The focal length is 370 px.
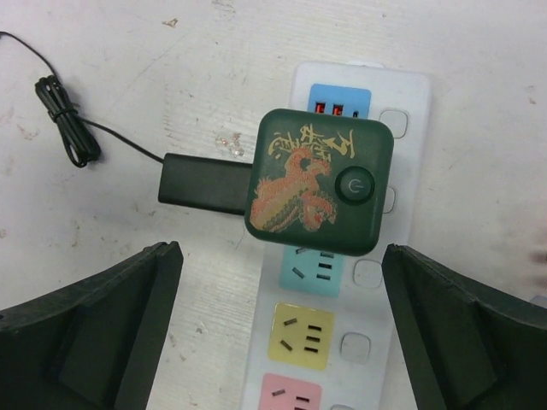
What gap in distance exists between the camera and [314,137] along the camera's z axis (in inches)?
5.90

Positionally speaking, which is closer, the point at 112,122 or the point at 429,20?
the point at 429,20

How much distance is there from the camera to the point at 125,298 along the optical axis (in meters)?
0.102

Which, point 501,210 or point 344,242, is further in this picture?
point 501,210

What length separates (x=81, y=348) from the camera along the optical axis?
0.266ft

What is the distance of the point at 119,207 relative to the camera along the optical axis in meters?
0.264

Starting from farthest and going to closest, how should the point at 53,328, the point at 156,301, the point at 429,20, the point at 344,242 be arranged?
the point at 429,20
the point at 344,242
the point at 156,301
the point at 53,328

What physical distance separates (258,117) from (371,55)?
0.082 meters

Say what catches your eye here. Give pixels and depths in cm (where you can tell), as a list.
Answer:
- table [526,68]: 21.5 cm
- thin cable [65,120]
- black connector [203,183]: 17.9 cm
- socket [415,102]: 19.8 cm

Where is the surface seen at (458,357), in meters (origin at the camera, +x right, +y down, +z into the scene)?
(0.042, 0.035, 0.083)

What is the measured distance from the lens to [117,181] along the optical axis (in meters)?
0.264

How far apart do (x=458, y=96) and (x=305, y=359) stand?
0.597 feet

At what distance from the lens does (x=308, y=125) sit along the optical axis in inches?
5.93

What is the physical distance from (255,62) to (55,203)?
17.6 cm

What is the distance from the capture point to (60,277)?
272mm

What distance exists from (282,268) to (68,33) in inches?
9.07

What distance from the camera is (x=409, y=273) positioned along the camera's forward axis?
11.6 centimetres

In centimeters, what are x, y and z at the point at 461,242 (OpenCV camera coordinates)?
(11.5, 2.3, 22.2)
